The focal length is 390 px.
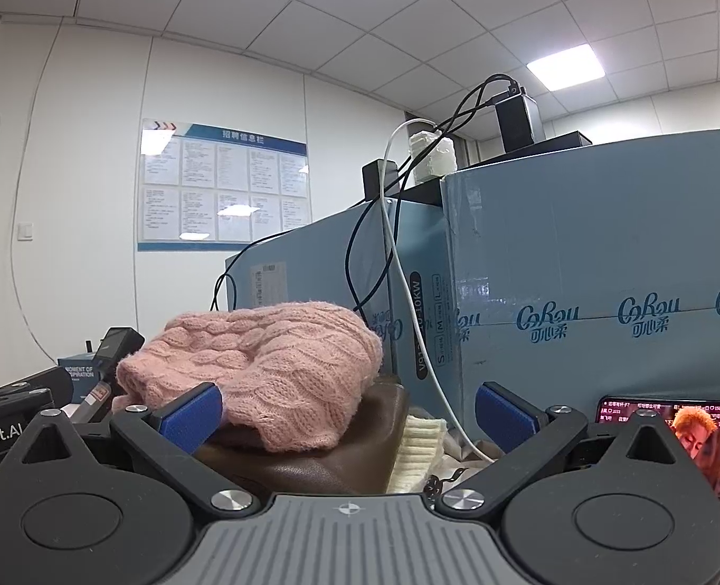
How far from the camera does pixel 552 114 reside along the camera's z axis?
342.7 centimetres

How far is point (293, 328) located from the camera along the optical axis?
285mm

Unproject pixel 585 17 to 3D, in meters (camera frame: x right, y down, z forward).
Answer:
(1.571, -1.878, 1.879)

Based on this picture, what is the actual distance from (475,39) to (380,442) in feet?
9.64

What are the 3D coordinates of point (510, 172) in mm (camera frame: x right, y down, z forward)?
(129, -101, 307)

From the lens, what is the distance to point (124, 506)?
1.89 inches

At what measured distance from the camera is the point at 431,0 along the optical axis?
6.286 feet

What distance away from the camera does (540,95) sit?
3.11m

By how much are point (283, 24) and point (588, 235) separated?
2543mm

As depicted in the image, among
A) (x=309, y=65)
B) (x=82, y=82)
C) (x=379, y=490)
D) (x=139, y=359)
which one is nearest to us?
(x=379, y=490)

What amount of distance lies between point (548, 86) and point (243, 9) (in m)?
2.60

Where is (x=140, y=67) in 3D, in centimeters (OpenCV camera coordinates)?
(-132.7, -138.2, 184.4)

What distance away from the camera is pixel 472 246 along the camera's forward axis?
0.33 metres

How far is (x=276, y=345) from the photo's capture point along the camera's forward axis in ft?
0.88

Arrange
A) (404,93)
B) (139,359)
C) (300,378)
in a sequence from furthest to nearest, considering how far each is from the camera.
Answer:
(404,93) > (139,359) > (300,378)

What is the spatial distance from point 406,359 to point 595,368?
7.87 inches

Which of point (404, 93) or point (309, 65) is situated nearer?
point (309, 65)

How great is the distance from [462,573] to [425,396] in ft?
1.26

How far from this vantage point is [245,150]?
2.35 metres

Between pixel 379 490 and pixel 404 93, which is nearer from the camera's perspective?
pixel 379 490

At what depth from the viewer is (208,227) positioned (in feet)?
7.07

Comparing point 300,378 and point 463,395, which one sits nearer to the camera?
point 300,378

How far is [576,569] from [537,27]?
3.05 meters
